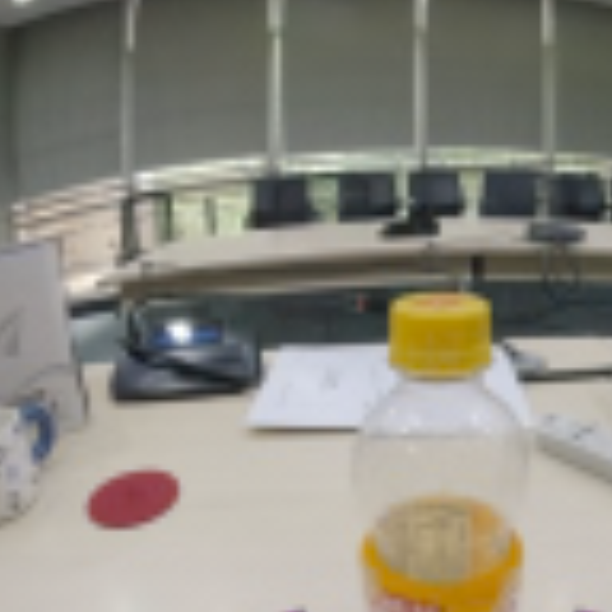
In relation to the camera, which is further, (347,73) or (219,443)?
(347,73)

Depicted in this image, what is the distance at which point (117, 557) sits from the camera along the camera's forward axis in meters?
0.382

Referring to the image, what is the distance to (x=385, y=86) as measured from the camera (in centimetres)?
508.6

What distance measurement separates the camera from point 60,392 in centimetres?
60.1

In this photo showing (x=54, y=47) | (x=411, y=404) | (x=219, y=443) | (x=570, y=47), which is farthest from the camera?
(x=570, y=47)

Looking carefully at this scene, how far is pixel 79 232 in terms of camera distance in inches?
201.12

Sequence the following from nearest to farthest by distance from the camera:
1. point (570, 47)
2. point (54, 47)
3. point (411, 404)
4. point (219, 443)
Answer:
point (411, 404) → point (219, 443) → point (54, 47) → point (570, 47)

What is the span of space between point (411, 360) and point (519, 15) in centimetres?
608.6

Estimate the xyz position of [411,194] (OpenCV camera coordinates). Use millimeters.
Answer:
(931, -1057, 5077)

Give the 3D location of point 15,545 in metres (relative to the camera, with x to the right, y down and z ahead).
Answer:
(-0.268, 0.185, 0.406)

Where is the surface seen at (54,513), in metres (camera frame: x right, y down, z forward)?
(-0.243, 0.172, 0.451)

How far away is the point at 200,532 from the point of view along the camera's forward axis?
40.6cm

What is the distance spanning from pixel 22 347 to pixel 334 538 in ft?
1.360

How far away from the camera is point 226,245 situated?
2279 millimetres

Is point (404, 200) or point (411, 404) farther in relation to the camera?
point (404, 200)

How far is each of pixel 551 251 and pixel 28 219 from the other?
495.7cm

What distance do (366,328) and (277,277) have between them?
0.388 m

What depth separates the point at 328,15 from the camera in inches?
192.96

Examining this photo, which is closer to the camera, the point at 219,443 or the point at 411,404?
the point at 411,404

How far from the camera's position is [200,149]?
16.658 ft

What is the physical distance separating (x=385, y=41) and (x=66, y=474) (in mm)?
5331

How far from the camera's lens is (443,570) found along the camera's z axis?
15.8 cm

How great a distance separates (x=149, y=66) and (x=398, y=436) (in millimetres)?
5502
